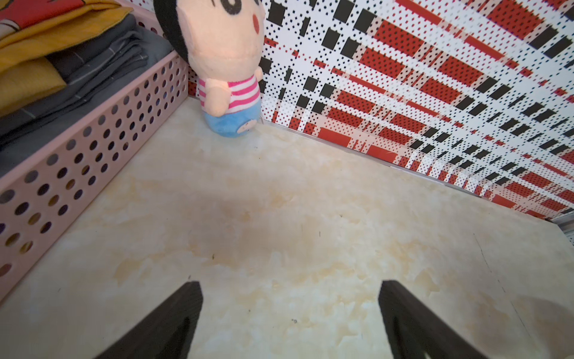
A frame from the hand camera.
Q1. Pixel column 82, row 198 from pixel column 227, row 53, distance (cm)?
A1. ~18.1 cm

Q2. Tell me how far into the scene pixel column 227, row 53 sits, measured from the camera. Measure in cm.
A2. ~20.0 cm

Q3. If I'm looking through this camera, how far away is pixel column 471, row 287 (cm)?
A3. ~30.4 cm

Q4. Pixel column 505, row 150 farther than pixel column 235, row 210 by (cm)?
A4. ~18.9 cm

